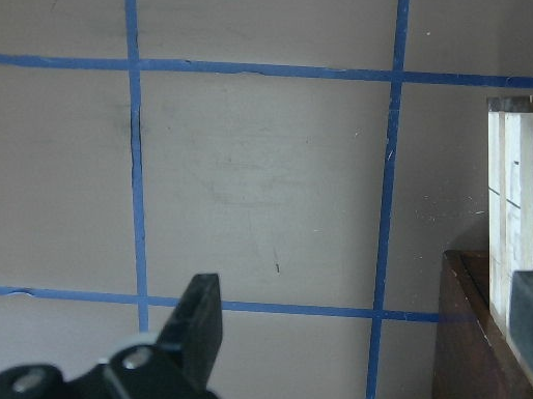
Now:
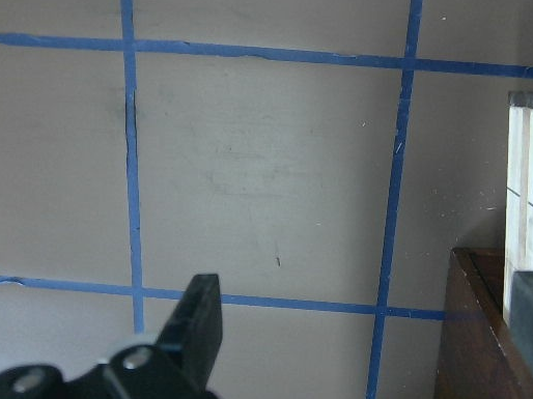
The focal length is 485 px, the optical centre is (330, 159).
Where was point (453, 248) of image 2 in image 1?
[445, 251]
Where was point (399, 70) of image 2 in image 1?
[388, 83]
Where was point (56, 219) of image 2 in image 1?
[65, 231]
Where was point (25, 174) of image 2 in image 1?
[35, 188]
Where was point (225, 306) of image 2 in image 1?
[226, 311]
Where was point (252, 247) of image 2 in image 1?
[252, 254]
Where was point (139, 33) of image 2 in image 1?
[143, 53]
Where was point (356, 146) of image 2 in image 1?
[349, 155]
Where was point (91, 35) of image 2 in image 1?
[99, 56]
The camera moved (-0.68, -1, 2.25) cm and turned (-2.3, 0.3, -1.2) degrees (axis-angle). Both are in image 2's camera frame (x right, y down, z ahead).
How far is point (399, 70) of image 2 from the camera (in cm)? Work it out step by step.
Same point in image 1: (388, 83)
Lens distortion: small
Corrected for the turn = (388, 83) rotated by (2.3, -0.3, 1.2) degrees = (388, 64)
Disparity in x = 388 − 399 = -11 px
Pixels from centre = 388 − 330 = 58 px
Depth = (focal length × move right − pixels from centre × move ahead) ÷ disparity = (485 × (-0.68) − 58 × 2.25) ÷ (-11) = (-329.8 − 130.5) ÷ (-11) = -460.3 ÷ (-11) = 41.8 cm
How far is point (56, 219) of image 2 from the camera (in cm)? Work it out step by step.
Same point in image 1: (65, 231)
Lens distortion: small
Corrected for the turn = (65, 231) rotated by (2.3, -0.3, 1.2) degrees = (62, 206)
Disparity in y = 206 − 219 = -13 px
Pixels from centre = 206 − 159 = 47 px
Depth = (focal length × move down − pixels from centre × move ahead) ÷ disparity = (485 × (-1) − 47 × 2.25) ÷ (-13) = (-485 − 105.75) ÷ (-13) = -590.75 ÷ (-13) = 45.4 cm
